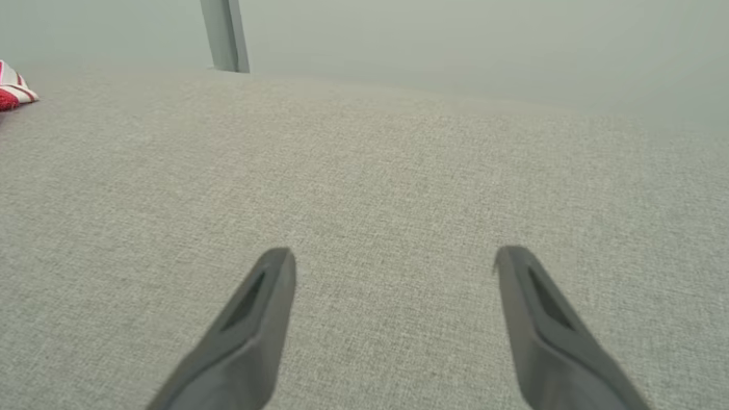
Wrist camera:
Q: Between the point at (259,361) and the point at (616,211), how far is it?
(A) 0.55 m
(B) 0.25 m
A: B
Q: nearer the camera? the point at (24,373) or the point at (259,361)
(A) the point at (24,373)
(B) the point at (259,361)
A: B
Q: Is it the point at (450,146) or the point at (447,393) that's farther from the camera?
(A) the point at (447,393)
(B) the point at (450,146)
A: B
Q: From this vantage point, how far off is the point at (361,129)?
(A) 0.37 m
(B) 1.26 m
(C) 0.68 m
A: A
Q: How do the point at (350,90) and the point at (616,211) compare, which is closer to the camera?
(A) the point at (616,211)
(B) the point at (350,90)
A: A
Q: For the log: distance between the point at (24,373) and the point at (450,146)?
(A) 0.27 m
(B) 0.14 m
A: A
